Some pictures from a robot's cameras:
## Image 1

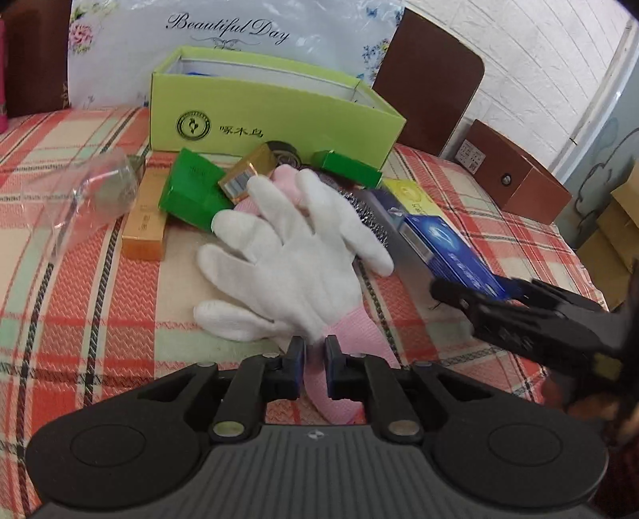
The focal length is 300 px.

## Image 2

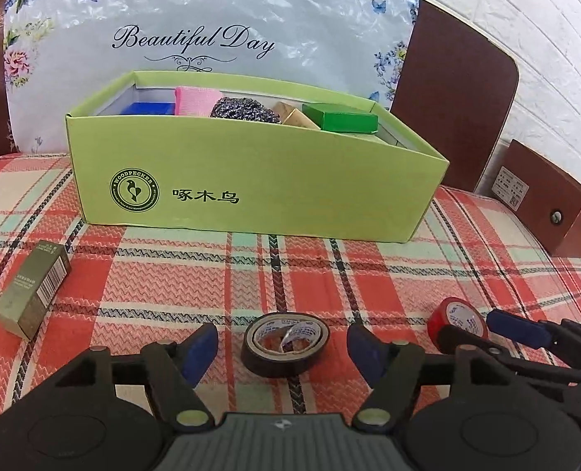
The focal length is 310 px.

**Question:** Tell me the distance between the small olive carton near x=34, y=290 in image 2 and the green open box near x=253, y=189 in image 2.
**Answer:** 155mm.

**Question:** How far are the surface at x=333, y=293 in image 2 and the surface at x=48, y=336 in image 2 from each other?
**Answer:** 185mm.

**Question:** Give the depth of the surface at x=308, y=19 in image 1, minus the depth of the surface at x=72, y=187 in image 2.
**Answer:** 76mm.

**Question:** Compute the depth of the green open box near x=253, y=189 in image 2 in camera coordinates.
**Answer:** 206mm.

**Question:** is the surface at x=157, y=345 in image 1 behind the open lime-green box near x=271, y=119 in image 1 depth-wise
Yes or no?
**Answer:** No.

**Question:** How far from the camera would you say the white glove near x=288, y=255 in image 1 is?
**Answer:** 169mm.

